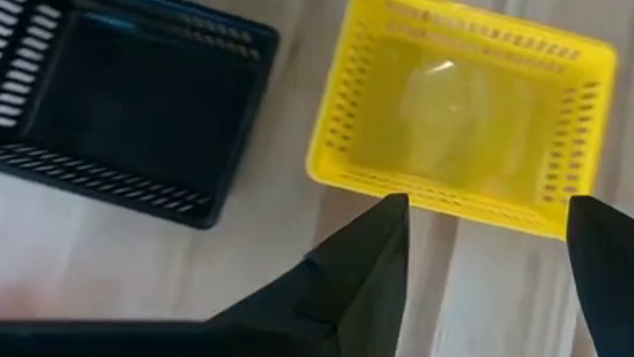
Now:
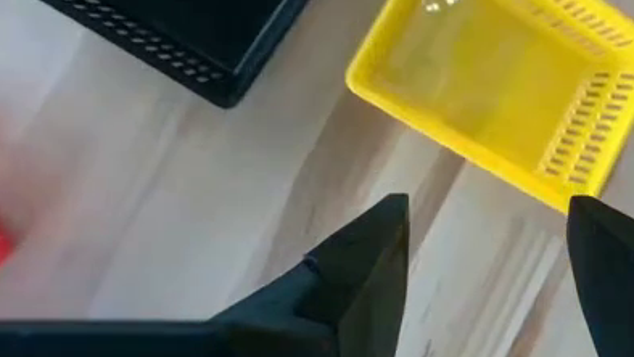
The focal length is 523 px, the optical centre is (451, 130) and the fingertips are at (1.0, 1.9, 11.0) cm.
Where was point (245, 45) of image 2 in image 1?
[223, 165]
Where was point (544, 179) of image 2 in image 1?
[543, 209]
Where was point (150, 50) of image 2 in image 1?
[132, 195]
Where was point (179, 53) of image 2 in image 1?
[166, 190]
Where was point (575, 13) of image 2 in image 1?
[517, 43]
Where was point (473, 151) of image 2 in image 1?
[461, 205]
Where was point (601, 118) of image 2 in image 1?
[576, 133]
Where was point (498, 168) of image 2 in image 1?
[491, 215]
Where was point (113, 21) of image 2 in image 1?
[100, 180]
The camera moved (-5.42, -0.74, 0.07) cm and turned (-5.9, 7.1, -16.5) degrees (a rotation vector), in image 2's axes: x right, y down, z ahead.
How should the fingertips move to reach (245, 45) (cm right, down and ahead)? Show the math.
Match in image 1: (223, 165)
Lens distortion: small
With the camera's turn undone = (223, 165) rotated by (5.9, -7.1, 16.5) degrees = (148, 32)
Shift in x = 148 - 245 = -97 px
Pixels from centre = 148 - 451 = -303 px
Depth = (focal length * move right - pixels from centre * move ahead) / shift = (523 * (-5.42) - (-303) * 0.07) / (-97) = (-2834.66 - (-21.21)) / (-97) = -2813.45 / (-97) = 29.0 cm
Right of the camera = (x - centre x) * depth / focal length = (245 - 451) * 29.0 / 523 = -11.4 cm
Down from the camera = (y - centre y) * depth / focal length = (45 - 130) * 29.0 / 523 = -4.7 cm
Offset = (right, down, depth) - fingertips = (-11.4, -4.7, 29.0) - (1.0, 1.9, 11.0) = (-12.4, -6.6, 18.0) cm
If I closed now, would that point be between the fingertips? no
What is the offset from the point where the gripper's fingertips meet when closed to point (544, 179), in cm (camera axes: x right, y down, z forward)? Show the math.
Match in image 1: (543, 209)
Lens distortion: small
With the camera's turn undone = (543, 209) rotated by (5.9, -7.1, 16.5) degrees = (460, 168)
Shift in x = 460 - 544 = -84 px
Pixels from centre = 460 - 451 = 9 px
Depth = (focal length * move right - pixels from centre * move ahead) / shift = (523 * (-5.42) - 9 * 0.07) / (-84) = (-2834.66 - 0.63) / (-84) = -2835.29 / (-84) = 33.8 cm
Right of the camera = (x - centre x) * depth / focal length = (544 - 451) * 33.8 / 523 = 6.0 cm
Down from the camera = (y - centre y) * depth / focal length = (179 - 130) * 33.8 / 523 = 3.2 cm
Offset = (right, down, depth) - fingertips = (6.0, 3.2, 33.8) - (1.0, 1.9, 11.0) = (5.0, 1.3, 22.8) cm
If I closed now, would that point be between the fingertips? no
